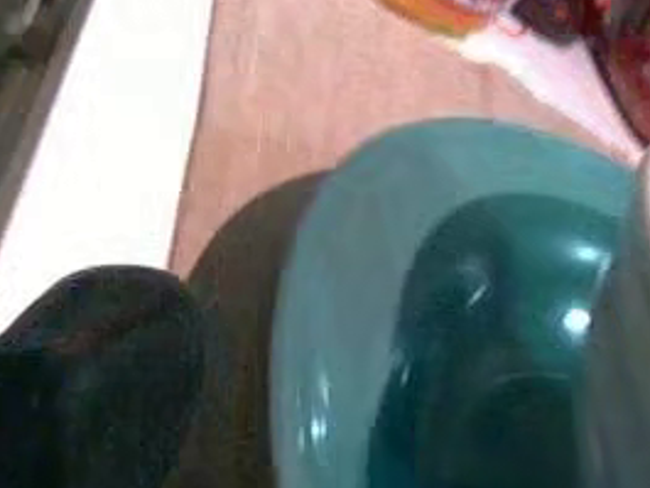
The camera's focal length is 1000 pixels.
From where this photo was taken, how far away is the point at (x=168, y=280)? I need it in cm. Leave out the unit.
10.1
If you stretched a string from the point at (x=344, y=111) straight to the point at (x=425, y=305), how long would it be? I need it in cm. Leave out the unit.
9.5
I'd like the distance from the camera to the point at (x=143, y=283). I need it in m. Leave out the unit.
0.099
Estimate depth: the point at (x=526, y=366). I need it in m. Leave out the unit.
0.205
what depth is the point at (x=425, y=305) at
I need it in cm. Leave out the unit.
18.1
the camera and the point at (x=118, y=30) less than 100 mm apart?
No.
